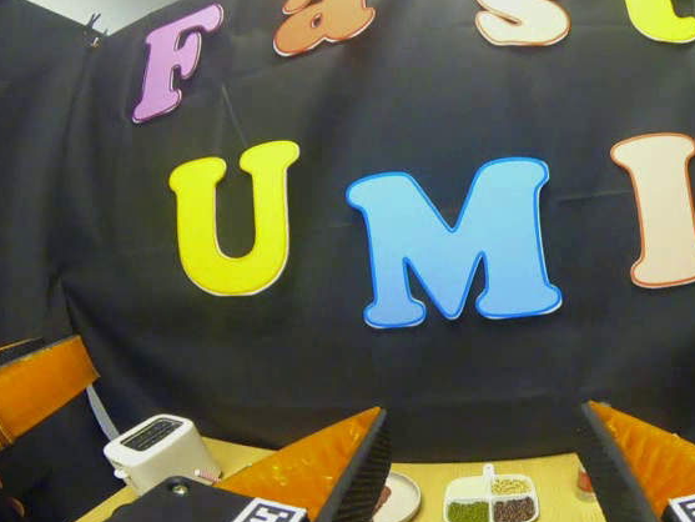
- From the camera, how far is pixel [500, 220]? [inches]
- 23.5 in
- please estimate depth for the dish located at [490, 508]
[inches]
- 20.0 in
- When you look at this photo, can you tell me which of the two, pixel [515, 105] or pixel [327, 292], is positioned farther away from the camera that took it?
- pixel [327, 292]
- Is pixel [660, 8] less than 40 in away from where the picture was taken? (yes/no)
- yes
